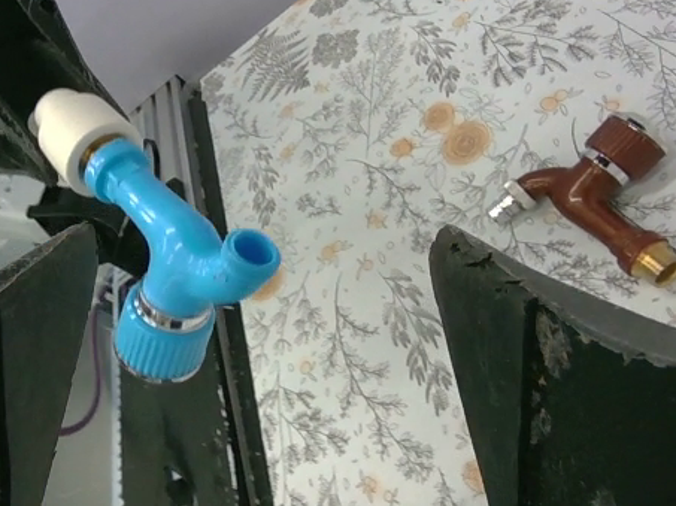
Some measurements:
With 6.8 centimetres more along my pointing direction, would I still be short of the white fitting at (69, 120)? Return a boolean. True
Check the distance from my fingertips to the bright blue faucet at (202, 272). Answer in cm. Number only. 6.4
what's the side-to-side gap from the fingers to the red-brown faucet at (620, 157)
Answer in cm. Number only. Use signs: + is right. 20.8
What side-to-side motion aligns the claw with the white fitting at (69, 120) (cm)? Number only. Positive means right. -8.3
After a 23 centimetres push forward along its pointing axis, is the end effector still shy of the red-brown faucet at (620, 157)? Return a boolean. False
